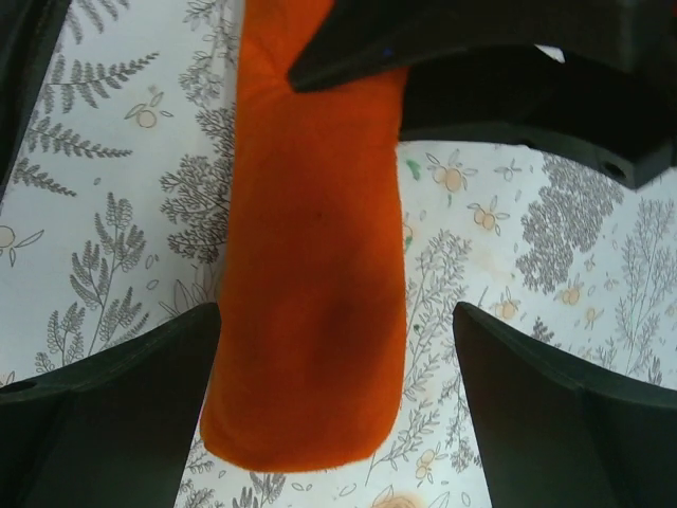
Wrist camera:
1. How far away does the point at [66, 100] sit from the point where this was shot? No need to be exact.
roughly 165 mm
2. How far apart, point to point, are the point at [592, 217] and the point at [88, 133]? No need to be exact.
roughly 306 mm
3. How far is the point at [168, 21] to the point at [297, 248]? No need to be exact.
roughly 115 mm
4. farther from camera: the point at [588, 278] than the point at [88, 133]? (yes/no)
yes
